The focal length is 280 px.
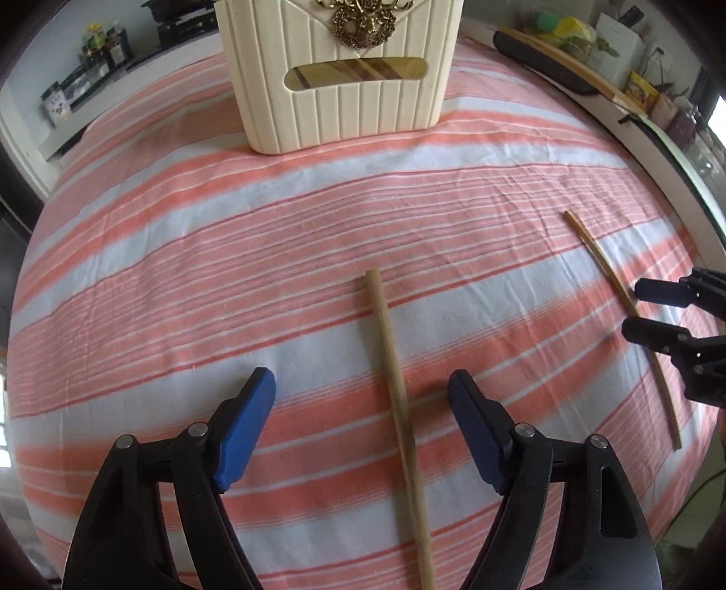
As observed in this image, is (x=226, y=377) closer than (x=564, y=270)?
Yes

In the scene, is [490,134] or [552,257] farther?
[490,134]

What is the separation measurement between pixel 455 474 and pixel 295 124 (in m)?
0.22

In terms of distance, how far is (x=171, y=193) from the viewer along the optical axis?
0.16 meters

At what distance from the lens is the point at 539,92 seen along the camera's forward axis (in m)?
0.28

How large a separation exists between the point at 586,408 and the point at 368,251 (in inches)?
5.99

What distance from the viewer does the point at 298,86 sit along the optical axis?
0.442 feet

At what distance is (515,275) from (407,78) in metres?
0.15

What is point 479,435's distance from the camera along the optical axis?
0.254 feet

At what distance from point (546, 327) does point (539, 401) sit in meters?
0.04

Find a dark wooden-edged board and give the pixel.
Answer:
(554, 64)

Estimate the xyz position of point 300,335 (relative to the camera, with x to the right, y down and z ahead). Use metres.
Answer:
(-0.027, 0.016, 0.126)

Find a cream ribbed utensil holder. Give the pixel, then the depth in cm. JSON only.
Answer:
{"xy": [340, 77], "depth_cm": 13.7}

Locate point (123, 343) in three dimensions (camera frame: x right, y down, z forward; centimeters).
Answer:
(-13.8, 2.5, 11.8)

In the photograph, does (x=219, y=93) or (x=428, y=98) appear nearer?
(x=428, y=98)

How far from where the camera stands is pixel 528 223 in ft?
0.52

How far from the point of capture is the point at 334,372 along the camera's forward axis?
119 millimetres

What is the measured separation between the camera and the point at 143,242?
5.70 inches

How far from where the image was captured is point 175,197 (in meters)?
0.16
